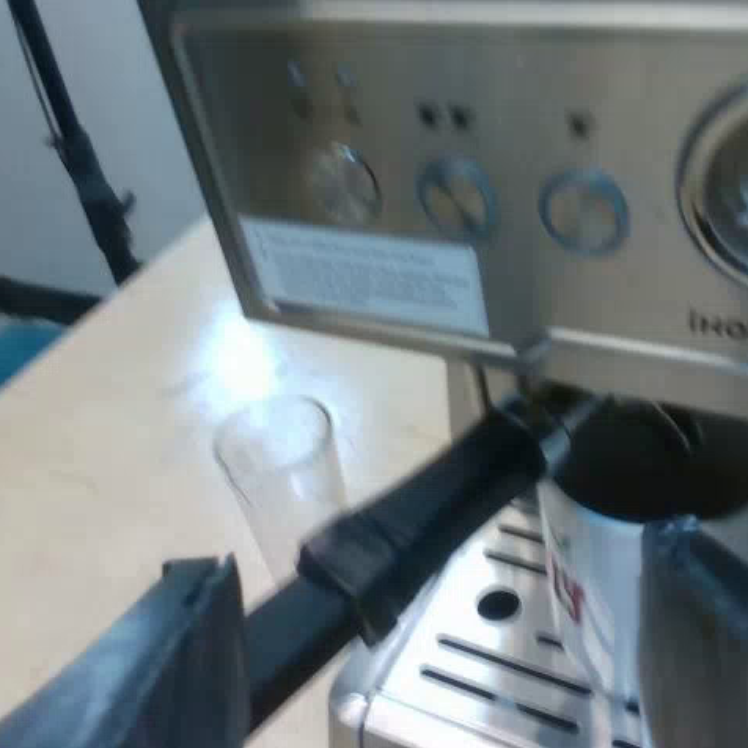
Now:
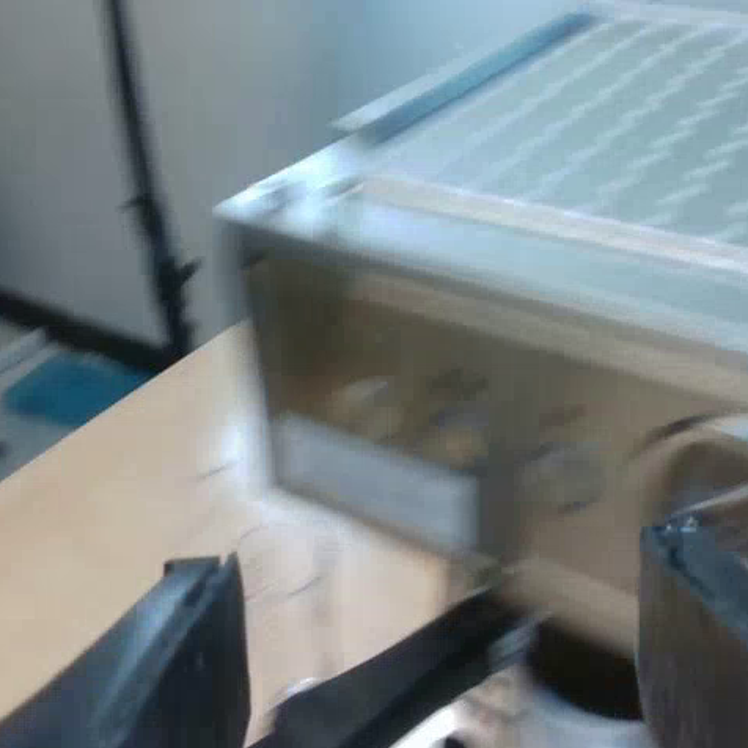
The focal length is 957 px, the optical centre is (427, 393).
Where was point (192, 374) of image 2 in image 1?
[144, 294]
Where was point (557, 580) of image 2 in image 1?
[584, 352]
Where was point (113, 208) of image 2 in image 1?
[38, 160]
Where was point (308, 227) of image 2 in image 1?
out of view
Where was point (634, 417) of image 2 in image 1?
[662, 105]
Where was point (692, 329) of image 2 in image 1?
out of view
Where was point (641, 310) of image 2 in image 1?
out of view
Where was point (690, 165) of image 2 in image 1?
out of view
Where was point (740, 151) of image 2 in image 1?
out of view
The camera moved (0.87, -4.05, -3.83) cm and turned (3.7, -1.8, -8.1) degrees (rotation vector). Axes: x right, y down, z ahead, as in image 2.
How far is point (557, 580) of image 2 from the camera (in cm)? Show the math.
Match in image 1: (584, 352)
Lens distortion: small
Without the rotation = (584, 352) rotated by (-3.7, 1.8, 8.1) degrees = (615, 438)
Shift in y = 438 - 580 = -142 px
Pixels from centre = 438 - 393 = 45 px
Depth = (focal length * move down - pixels from centre * move ahead) / shift = (957 * (-4.05) - 45 * (-3.83)) / (-142) = (-3875.85 - (-172.35)) / (-142) = -3703.5 / (-142) = 26.1 cm
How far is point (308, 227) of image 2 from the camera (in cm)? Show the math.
Match in image 1: out of view, so can't triangulate
Estimated depth: about 25.1 cm
